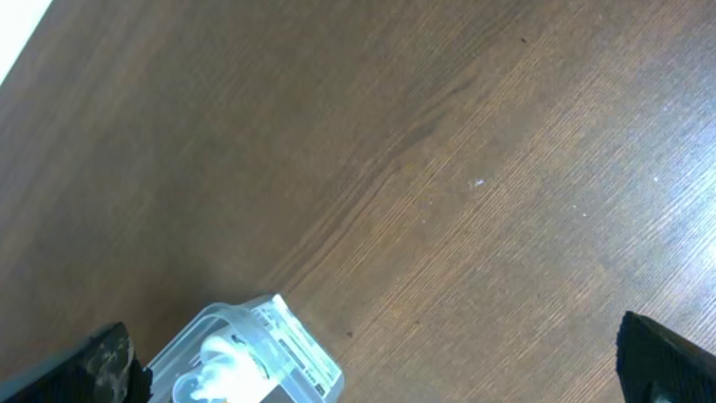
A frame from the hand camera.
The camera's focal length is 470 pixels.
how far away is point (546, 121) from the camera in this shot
about 38.0 cm

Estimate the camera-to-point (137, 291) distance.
about 48.8 cm

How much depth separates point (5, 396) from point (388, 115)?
about 34.6 cm

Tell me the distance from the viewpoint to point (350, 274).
about 42.8 cm

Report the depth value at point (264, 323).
about 38.6 cm

